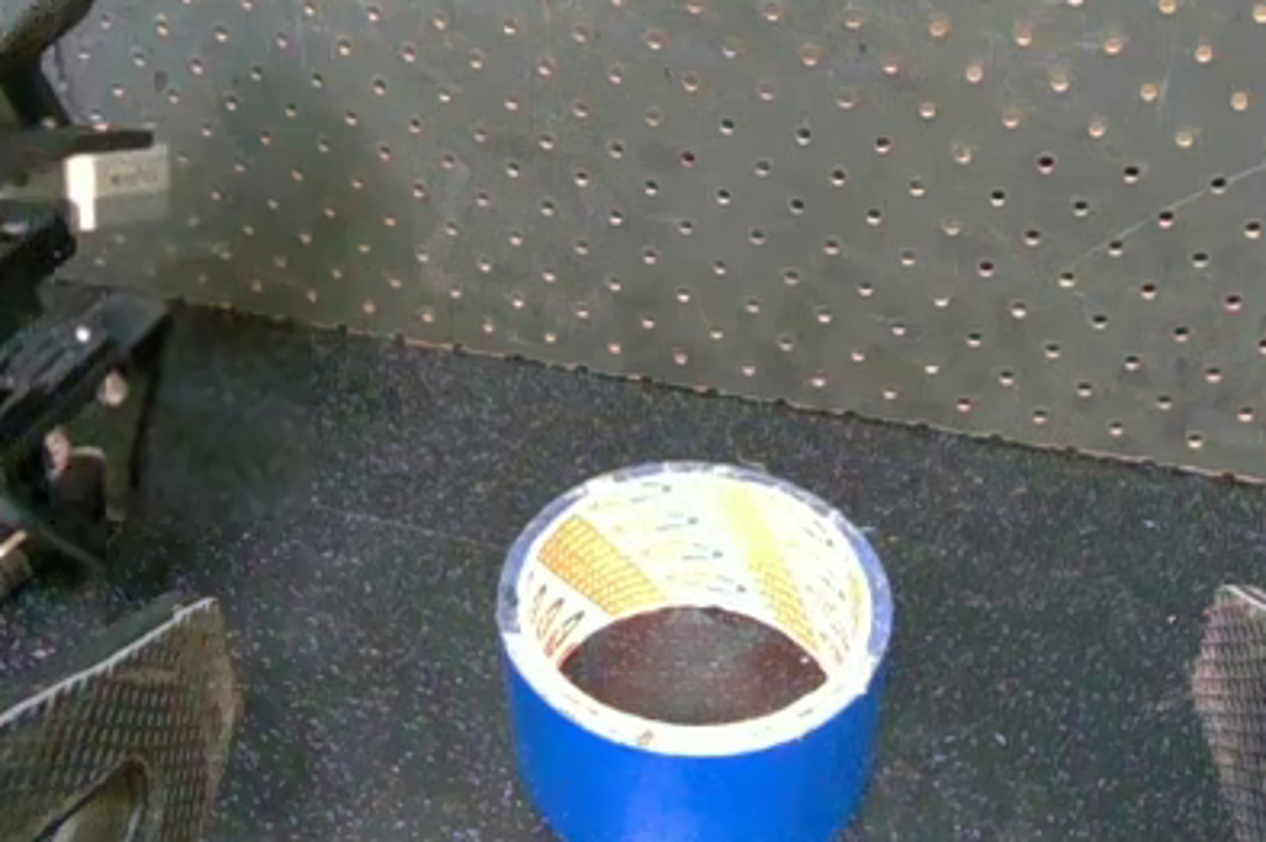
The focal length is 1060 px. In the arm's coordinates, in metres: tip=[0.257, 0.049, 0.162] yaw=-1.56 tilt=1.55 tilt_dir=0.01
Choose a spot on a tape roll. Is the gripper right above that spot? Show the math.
Tape roll: at (682, 535)
Where the gripper would land: below the image
Error right in the image ≈ -0.009 m
Error up in the image ≈ 0.137 m
Image right, in the arm's axes = (cos(yaw), sin(yaw)) = (cos(-1.56), sin(-1.56)) = (0.011, -1.000)
Image up, in the arm's axes = (-sin(yaw), cos(yaw)) = (1.000, 0.011)
Move = error right × image right + error up × image up = -0.009 × (0.011, -1.000) + 0.137 × (1.000, 0.011) = (0.137, 0.011) m
New position = tip + move = (0.257, 0.049) + (0.137, 0.011) = (0.394, 0.060) m
Distance to move = √(0.137² + 0.011²) = 0.137 m
Lined up (within 0.02 m)? 0.137 ≥ 0.02, so no
